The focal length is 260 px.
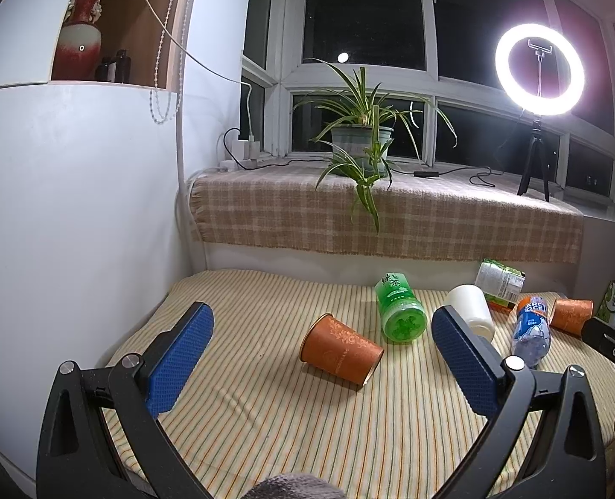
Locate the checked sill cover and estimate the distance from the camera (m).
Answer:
[405, 218], 0.464 m

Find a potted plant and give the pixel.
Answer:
(360, 143)

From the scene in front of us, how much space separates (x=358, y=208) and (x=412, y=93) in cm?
92.8

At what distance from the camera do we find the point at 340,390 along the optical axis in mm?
286

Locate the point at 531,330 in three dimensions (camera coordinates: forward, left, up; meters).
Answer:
(0.257, -0.314, -0.122)

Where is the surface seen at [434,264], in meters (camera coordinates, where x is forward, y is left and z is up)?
(0.490, -0.257, -0.034)

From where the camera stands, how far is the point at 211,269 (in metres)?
0.597

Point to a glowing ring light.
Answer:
[540,69]

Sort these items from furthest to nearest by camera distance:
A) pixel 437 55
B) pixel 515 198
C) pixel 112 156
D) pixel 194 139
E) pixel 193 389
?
pixel 437 55, pixel 194 139, pixel 515 198, pixel 112 156, pixel 193 389

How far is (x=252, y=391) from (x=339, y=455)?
0.131 m

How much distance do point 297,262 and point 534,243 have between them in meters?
0.542

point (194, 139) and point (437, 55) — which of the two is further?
point (437, 55)

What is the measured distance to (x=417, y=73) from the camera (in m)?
0.952

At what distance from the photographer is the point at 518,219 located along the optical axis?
0.414 meters

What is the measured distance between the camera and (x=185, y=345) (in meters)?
0.084

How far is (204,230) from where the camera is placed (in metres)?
0.558

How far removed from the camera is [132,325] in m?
0.404

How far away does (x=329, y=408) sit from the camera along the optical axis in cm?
26.1

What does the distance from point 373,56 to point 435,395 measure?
1329 mm

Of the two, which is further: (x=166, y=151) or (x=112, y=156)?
(x=166, y=151)
